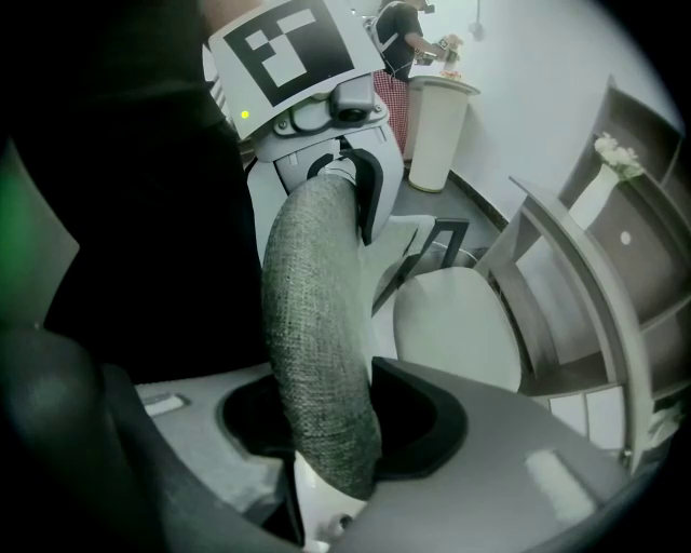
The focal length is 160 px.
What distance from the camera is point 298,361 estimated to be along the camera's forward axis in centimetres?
6.5

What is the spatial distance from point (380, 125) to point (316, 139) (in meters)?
0.05

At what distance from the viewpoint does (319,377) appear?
0.06 meters

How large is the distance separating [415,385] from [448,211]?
1.24 m

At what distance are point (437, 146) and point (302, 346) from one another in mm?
1339

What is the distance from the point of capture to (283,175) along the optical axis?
4.64 inches

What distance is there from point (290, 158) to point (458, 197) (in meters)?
1.47

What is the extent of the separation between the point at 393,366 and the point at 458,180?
170.5cm

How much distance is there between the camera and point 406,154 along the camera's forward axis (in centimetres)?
144.1

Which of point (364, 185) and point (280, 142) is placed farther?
point (364, 185)

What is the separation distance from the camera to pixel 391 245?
209 mm

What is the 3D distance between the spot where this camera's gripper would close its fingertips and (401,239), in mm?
164

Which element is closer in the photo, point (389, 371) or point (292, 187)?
point (389, 371)

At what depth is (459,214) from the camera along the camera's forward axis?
0.96 meters

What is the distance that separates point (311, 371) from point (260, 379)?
2.5 cm

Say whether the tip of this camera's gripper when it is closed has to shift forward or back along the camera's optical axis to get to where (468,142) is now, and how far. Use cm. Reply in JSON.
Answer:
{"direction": "forward", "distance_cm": 80.6}

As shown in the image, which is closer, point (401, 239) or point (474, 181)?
point (401, 239)

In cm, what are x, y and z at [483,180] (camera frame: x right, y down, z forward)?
(103.9, -71.4, 92.0)

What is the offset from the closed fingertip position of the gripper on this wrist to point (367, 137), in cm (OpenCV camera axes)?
(2.4, -16.2, 0.0)

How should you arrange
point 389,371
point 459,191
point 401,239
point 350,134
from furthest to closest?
point 459,191, point 401,239, point 350,134, point 389,371

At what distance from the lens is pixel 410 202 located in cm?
103.0

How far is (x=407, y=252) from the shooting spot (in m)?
0.23

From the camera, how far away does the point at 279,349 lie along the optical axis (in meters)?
0.07

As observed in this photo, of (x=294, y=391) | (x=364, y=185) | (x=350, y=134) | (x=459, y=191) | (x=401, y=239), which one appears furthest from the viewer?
(x=459, y=191)

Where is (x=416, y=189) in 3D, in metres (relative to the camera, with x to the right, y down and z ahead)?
(0.548, -0.670, 1.139)

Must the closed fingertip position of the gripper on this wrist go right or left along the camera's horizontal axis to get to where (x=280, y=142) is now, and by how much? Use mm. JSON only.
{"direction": "left", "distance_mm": 44}

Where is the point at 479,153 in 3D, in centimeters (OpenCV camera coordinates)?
(101.1, -91.6, 85.3)
